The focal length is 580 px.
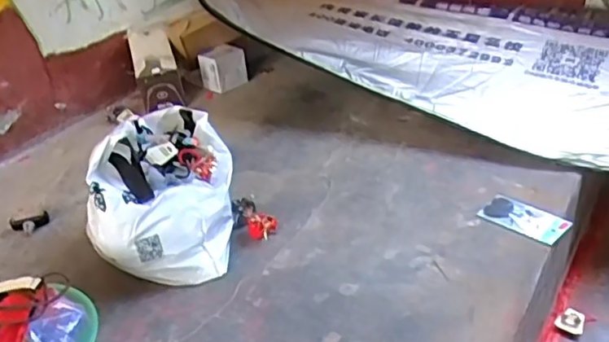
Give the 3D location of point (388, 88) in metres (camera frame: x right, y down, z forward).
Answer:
(0.191, -0.188, 1.324)

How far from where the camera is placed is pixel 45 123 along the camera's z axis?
1511mm

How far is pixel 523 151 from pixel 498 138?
0.061m

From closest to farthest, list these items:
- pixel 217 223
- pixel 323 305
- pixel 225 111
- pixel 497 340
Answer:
pixel 497 340 < pixel 323 305 < pixel 217 223 < pixel 225 111

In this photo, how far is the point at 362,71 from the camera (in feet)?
4.470

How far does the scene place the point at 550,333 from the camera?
1014 millimetres

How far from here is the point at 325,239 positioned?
1.015 metres

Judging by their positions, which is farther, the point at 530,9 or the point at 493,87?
the point at 530,9

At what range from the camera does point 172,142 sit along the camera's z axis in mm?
1083

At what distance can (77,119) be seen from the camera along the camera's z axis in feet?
5.193

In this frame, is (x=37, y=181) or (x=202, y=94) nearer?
(x=37, y=181)

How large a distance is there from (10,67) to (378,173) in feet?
3.003

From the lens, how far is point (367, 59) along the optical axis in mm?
1460

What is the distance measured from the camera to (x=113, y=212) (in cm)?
90.1

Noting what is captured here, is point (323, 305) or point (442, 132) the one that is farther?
point (442, 132)

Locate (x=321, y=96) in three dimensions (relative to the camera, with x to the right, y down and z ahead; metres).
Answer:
(0.043, -0.192, 1.501)

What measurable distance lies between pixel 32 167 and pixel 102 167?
1.879 ft

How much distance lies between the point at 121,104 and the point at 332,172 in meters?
0.755

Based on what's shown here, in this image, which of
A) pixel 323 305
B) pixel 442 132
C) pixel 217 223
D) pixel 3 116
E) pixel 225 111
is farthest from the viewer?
pixel 225 111

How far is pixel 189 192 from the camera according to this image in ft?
3.190

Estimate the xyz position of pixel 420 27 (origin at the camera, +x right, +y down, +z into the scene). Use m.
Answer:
(0.319, -0.396, 1.606)

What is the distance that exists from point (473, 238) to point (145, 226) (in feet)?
1.769

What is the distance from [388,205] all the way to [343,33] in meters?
0.668
